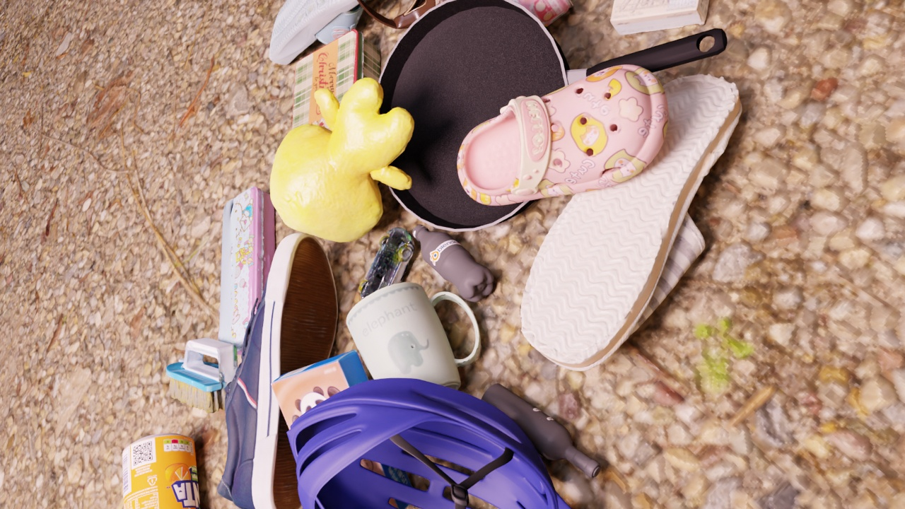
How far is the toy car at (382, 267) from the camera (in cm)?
68.4
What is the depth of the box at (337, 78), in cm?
79.4
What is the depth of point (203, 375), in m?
0.752
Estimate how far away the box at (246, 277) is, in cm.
81.7
